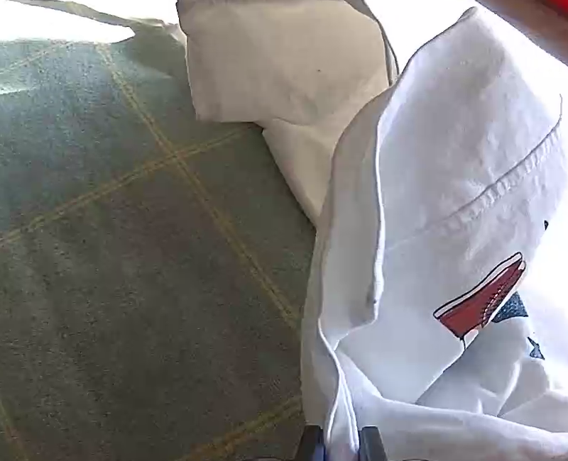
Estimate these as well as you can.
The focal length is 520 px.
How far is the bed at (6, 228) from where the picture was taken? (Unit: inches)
roughly 10.9 inches
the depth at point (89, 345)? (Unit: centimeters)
roughly 24.4 centimeters
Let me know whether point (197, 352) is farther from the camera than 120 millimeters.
yes
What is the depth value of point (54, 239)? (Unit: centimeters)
roughly 27.5 centimeters
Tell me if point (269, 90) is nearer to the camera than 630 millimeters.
yes
